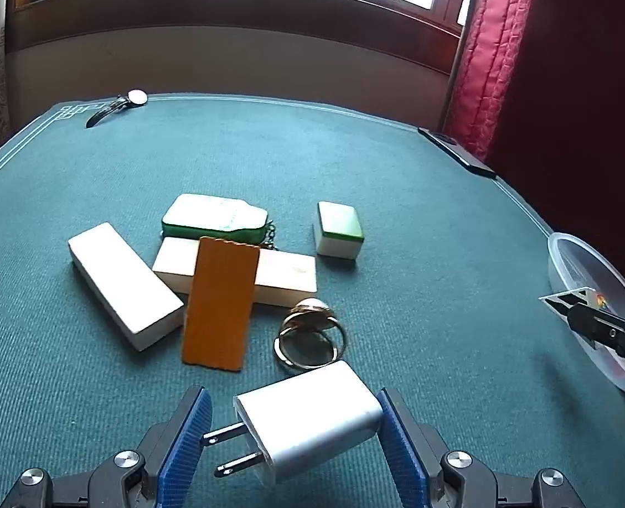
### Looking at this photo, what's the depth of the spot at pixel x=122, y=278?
0.159 m.

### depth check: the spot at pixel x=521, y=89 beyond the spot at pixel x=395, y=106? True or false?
False.

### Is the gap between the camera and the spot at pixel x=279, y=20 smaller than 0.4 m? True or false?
False.

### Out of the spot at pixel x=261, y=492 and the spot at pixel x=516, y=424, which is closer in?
The spot at pixel x=261, y=492.

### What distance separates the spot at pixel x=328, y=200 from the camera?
0.294 m.

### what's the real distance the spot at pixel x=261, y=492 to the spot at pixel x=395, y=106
0.813 m.

